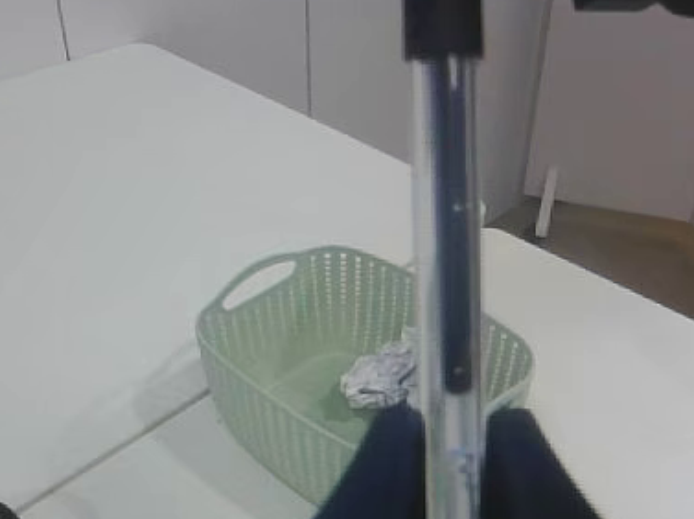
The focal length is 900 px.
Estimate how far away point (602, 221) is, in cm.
223.2
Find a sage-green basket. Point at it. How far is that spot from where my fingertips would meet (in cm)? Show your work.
Where the fingertips would meet: at (454, 476), depth ≈ 12.0 cm
Sage-green basket: at (278, 350), depth ≈ 67.6 cm
Forward = object depth - fingertip depth = 67.6 - 12.0 = 55.6 cm
Right of the fingertips ≈ -12.1 cm
Down from the fingertips ≈ 5.3 cm
Distance = √(forward² + right² + down²) = √(55.6² + (-12.1)² + 5.3²) = 57.1 cm
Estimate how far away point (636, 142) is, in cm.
207.9
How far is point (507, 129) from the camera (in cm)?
208.6
